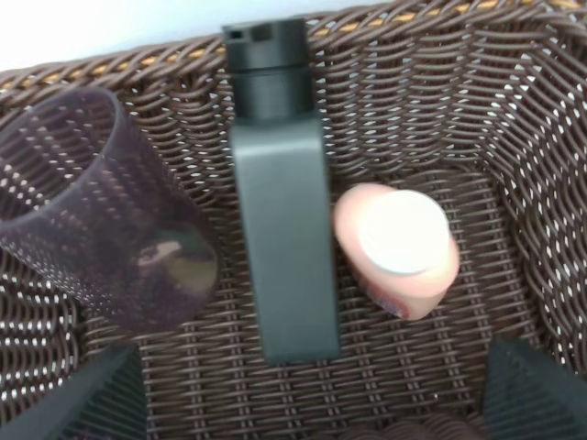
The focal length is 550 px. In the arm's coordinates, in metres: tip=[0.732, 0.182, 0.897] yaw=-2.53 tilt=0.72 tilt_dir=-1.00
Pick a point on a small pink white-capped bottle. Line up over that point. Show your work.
Small pink white-capped bottle: at (396, 246)
Where the gripper would land: (292, 382)
Offset right in the image ≈ 0.032 m
Offset up in the image ≈ 0.040 m
Image right, in the arm's axes = (cos(yaw), sin(yaw)) = (cos(-2.53), sin(-2.53)) = (-0.819, -0.574)
Image up, in the arm's axes = (-sin(yaw), cos(yaw)) = (0.574, -0.819)
Move = offset right · image right + offset up · image up = 0.032 · (-0.819, -0.574) + 0.040 · (0.574, -0.819) = (-0.003, -0.051) m
New position = tip + move = (0.732, 0.182) + (-0.003, -0.051) = (0.729, 0.131) m
Distance to move = √((-0.003)² + (-0.051)²) = 0.051 m
Lined up to begin with (within 0.02 m)? 0.051 ≥ 0.02, so no
